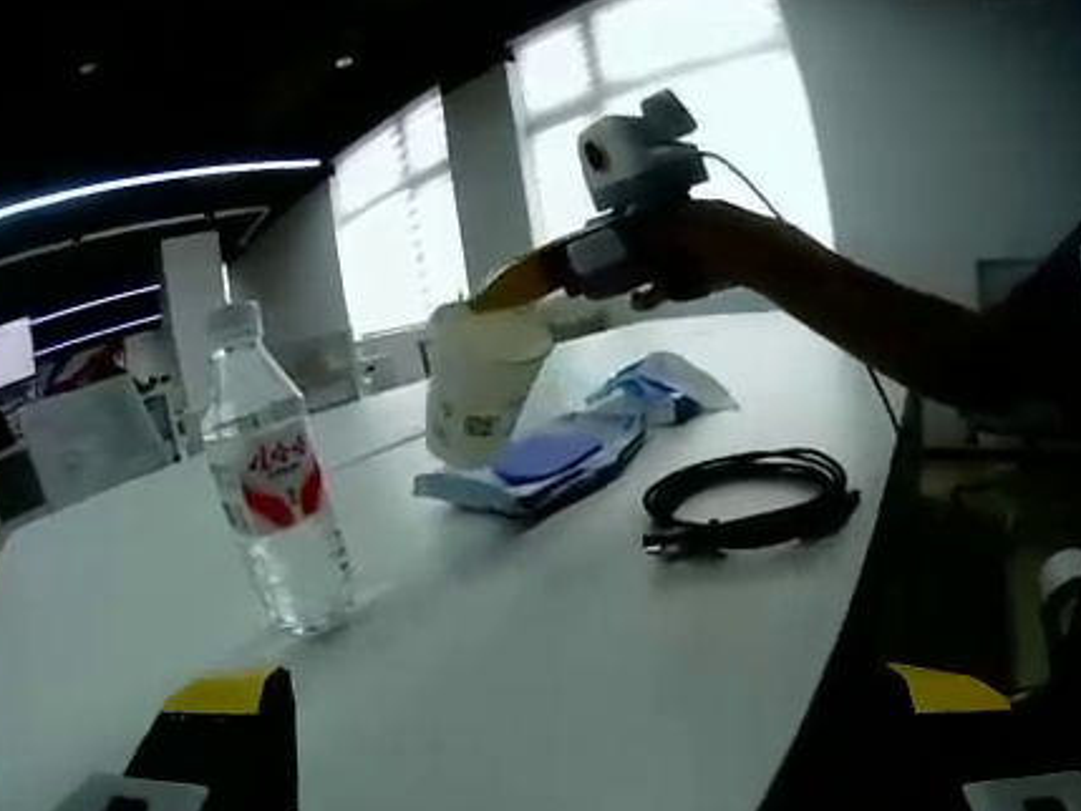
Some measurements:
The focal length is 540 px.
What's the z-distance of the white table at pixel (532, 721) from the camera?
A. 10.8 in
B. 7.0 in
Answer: B.
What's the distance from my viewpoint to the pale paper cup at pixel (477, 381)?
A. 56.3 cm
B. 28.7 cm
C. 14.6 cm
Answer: B.
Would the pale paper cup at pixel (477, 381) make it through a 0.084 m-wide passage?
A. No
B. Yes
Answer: B.
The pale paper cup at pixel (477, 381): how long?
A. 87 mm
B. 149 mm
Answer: A.
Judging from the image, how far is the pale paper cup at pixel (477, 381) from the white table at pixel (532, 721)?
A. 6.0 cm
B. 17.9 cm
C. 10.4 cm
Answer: B.
